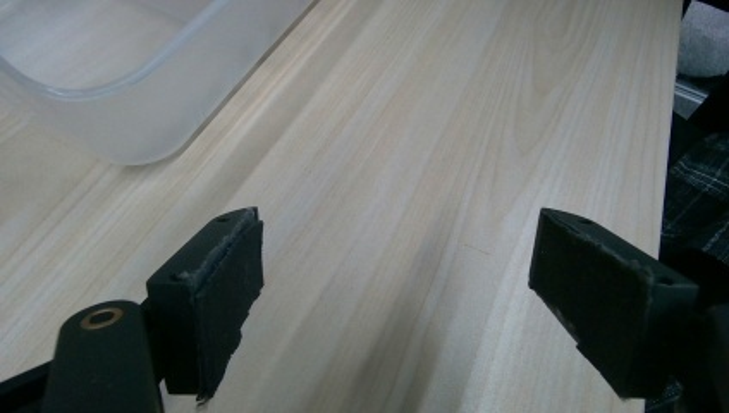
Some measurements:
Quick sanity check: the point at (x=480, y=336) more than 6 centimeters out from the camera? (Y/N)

Y

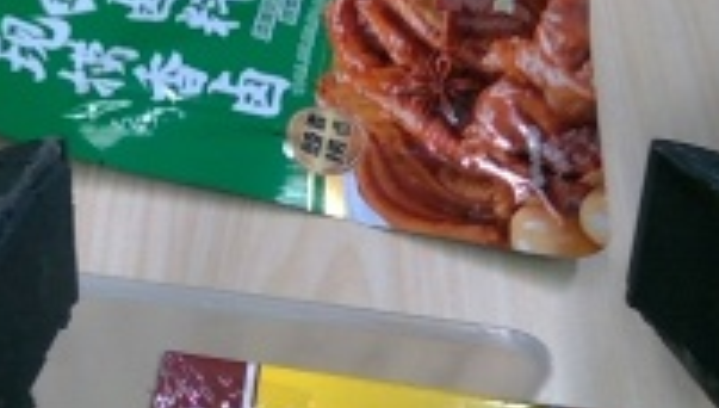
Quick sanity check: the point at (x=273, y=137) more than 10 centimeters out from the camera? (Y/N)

Y

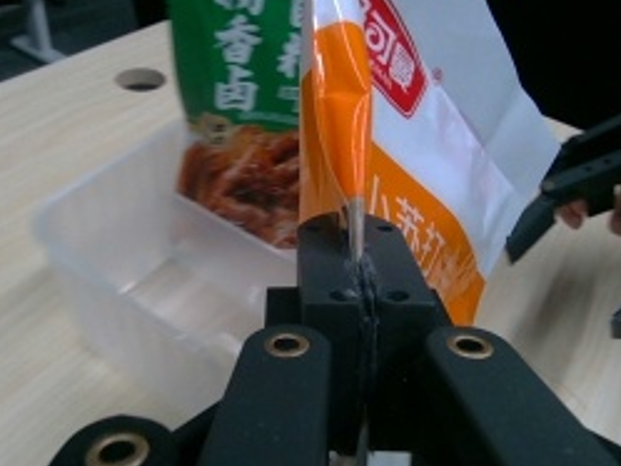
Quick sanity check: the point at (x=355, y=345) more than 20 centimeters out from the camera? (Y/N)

N

